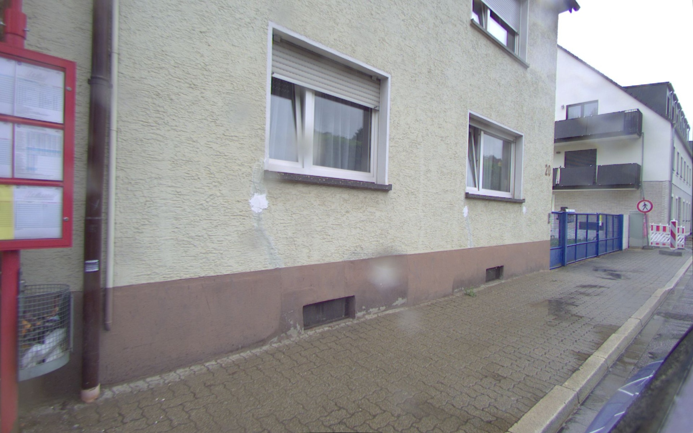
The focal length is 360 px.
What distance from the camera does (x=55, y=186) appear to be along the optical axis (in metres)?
2.11

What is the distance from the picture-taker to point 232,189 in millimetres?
3264

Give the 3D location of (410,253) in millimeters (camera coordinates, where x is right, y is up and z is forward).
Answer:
(967, -559, 5066)

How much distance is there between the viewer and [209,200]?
123 inches

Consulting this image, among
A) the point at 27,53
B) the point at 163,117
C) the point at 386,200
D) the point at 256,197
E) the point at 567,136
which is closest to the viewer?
the point at 27,53

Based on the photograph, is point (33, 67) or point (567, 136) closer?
point (33, 67)

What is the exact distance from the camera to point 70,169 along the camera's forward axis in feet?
8.06

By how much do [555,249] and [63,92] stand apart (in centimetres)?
1059

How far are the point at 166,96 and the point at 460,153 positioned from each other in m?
4.55

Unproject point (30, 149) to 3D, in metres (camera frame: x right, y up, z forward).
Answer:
(-1.77, 0.34, 2.03)

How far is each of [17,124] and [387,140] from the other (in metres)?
3.69

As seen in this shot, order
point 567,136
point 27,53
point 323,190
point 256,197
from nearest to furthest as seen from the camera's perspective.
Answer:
point 27,53
point 256,197
point 323,190
point 567,136

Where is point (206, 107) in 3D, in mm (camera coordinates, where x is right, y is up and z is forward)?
(-1165, 869, 3076)

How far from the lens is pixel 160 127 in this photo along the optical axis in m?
2.84

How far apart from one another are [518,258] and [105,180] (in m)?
7.51

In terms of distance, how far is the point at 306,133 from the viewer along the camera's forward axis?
4.08 meters

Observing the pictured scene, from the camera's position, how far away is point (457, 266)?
5907 millimetres

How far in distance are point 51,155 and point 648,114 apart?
2681 cm

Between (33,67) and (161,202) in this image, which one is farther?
(161,202)

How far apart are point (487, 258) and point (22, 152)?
6.57m

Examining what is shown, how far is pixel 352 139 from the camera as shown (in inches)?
195

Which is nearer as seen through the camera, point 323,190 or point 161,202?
point 161,202

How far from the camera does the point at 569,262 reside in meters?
10.2
